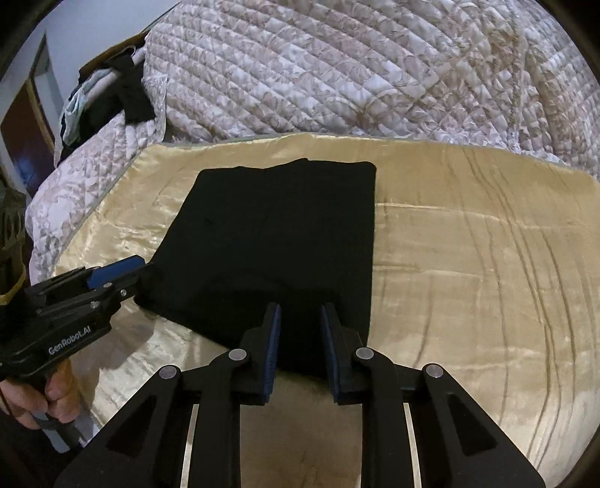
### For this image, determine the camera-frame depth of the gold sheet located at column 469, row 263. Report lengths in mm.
approximately 143 millimetres

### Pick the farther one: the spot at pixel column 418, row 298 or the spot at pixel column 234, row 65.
the spot at pixel column 234, row 65

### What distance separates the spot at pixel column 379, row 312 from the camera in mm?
approximately 139 millimetres

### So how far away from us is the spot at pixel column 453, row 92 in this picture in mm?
approximately 248 millimetres

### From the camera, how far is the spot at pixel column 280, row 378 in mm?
approximately 120 millimetres

